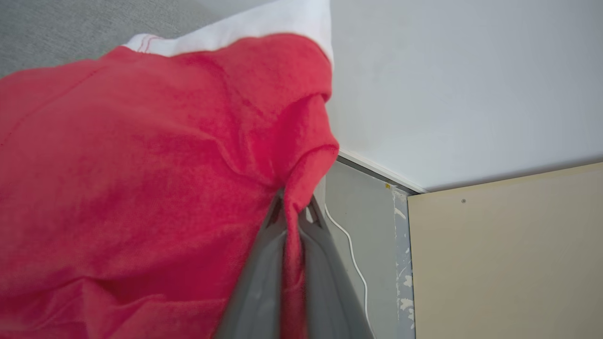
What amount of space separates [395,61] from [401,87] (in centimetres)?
5.4

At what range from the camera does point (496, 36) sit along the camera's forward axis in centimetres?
30.6

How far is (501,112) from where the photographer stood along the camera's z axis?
1.390ft

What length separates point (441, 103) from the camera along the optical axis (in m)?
0.42

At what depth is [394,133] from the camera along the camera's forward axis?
0.50m

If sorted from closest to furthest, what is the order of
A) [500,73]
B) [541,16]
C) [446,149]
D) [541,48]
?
[541,16] → [541,48] → [500,73] → [446,149]

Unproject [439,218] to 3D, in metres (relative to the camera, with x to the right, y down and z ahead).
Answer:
(0.484, 0.113, 0.805)

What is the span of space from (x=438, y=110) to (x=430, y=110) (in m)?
0.01

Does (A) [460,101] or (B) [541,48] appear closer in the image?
(B) [541,48]

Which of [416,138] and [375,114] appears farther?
[416,138]

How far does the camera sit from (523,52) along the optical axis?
1.046 ft

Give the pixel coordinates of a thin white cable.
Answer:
(352, 256)

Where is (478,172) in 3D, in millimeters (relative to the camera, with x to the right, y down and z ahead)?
(474, -39, 608)

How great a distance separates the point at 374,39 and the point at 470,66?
16.2cm

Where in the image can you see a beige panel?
(508,263)

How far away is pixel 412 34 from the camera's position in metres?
0.32

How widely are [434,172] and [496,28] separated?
15.26 inches

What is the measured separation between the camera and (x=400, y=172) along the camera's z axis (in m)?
0.65

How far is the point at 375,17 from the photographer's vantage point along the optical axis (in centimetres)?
30.3
